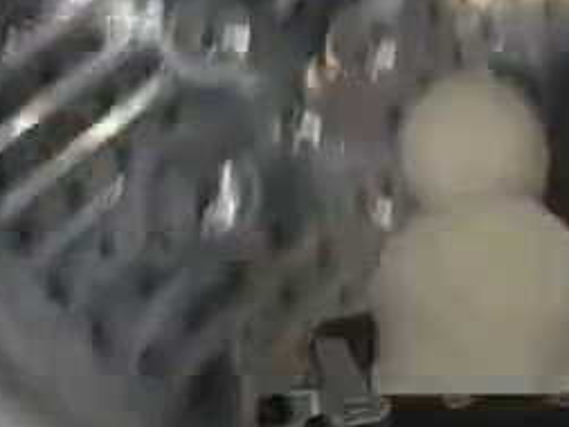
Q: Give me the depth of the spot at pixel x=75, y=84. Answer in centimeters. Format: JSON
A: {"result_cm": 33.0}
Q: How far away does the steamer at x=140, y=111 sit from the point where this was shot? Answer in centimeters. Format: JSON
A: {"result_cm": 33.4}
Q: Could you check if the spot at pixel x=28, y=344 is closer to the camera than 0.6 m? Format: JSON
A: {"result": true}
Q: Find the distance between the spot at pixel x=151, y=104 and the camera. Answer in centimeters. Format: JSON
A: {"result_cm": 33.5}
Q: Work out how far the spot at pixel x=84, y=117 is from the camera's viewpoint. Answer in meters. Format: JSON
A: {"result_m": 0.330}
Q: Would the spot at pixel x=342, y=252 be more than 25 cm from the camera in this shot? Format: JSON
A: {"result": true}
